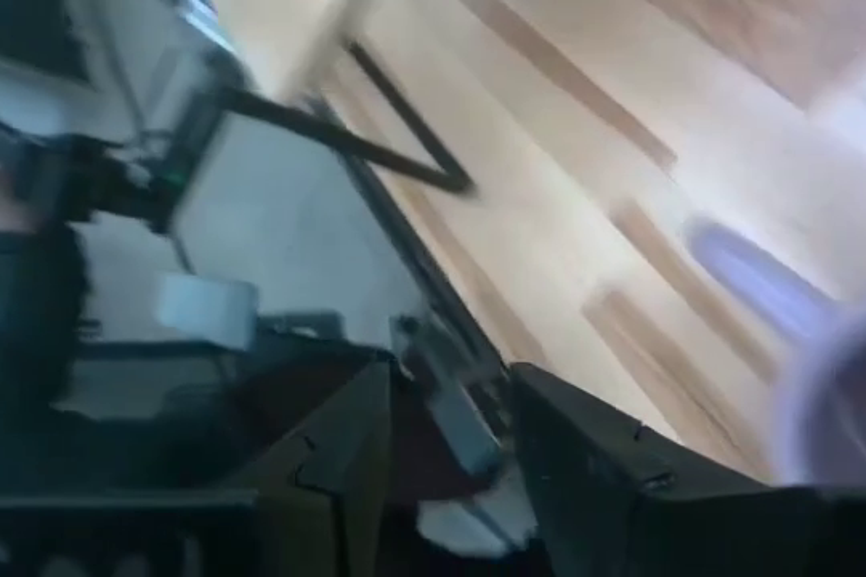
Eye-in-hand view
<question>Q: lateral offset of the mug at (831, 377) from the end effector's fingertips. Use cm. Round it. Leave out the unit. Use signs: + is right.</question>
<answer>10</answer>
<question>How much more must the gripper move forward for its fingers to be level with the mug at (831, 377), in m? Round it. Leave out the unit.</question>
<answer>0.02</answer>
